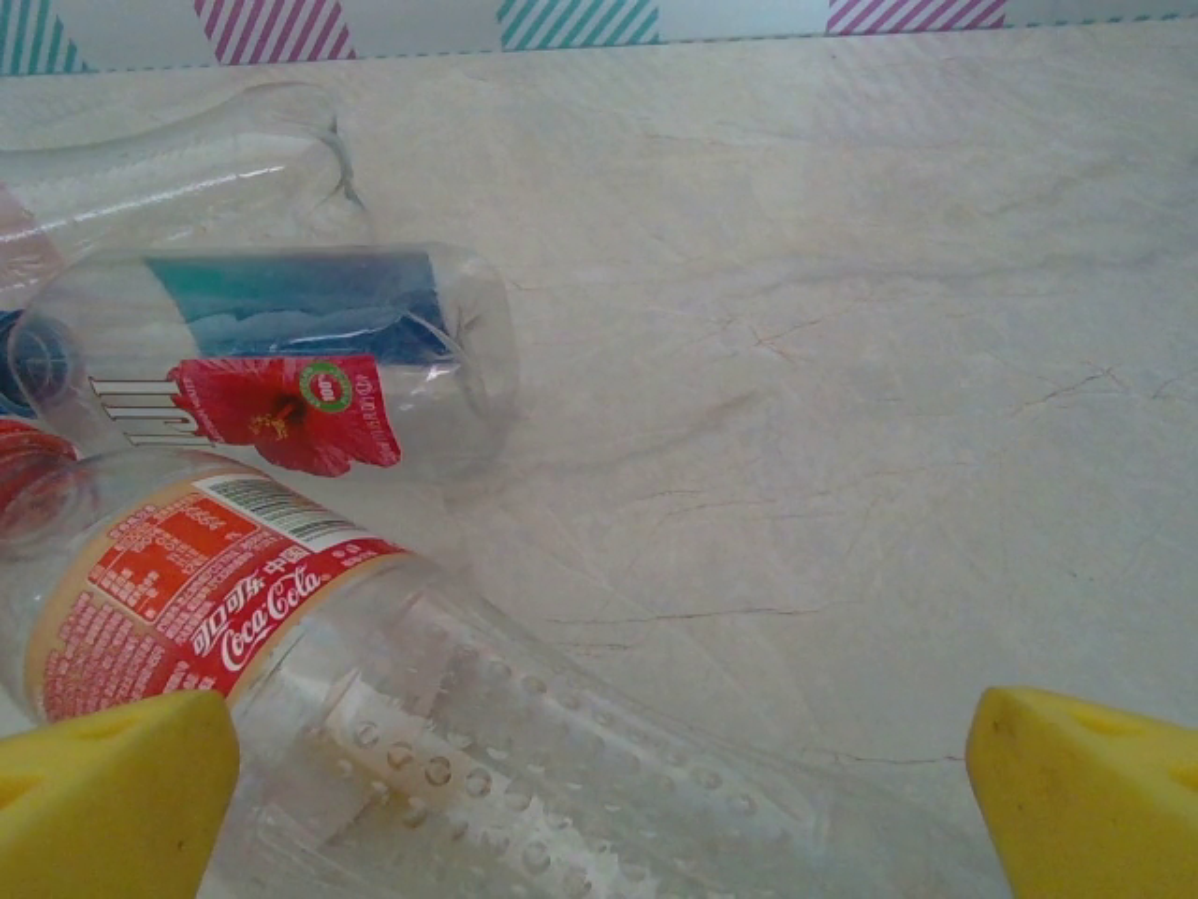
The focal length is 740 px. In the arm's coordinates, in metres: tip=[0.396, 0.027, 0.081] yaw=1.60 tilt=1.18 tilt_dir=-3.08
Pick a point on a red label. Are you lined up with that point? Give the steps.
Red label: pixel (309, 412)
Where the gripper would land if lowered straight down: (628, 856)
Error right in the image ≈ -0.070 m
Error up in the image ≈ 0.088 m
Image right, in the arm's axes = (cos(yaw), sin(yaw)) = (cos(1.60), sin(1.60)) = (-0.029, 1.000)
Image up, in the arm's axes = (-sin(yaw), cos(yaw)) = (-1.000, -0.029)
Move = error right × image right + error up × image up = -0.070 × (-0.029, 1.000) + 0.088 × (-1.000, -0.029) = (-0.086, -0.073) m
New position = tip + move = (0.396, 0.027) + (-0.086, -0.073) = (0.310, -0.046) m
Length of the move = √((-0.086)² + (-0.073)²) = 0.113 m
Lined up (within 0.02 m)? 0.113 ≥ 0.02, so no
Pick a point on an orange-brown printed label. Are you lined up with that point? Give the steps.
Orange-brown printed label: pixel (184, 594)
Where the gripper would land if lowered straight down: (628, 856)
Error right in the image ≈ -0.068 m
Error up in the image ≈ 0.027 m
Image right, in the arm's axes = (cos(yaw), sin(yaw)) = (cos(1.60), sin(1.60)) = (-0.029, 1.000)
Image up, in the arm's axes = (-sin(yaw), cos(yaw)) = (-1.000, -0.029)
Move = error right × image right + error up × image up = -0.068 × (-0.029, 1.000) + 0.027 × (-1.000, -0.029) = (-0.025, -0.069) m
New position = tip + move = (0.396, 0.027) + (-0.025, -0.069) = (0.371, -0.042) m
Length of the move = √((-0.025)² + (-0.069)²) = 0.073 m
Lined up (within 0.02 m)? 0.073 ≥ 0.02, so no
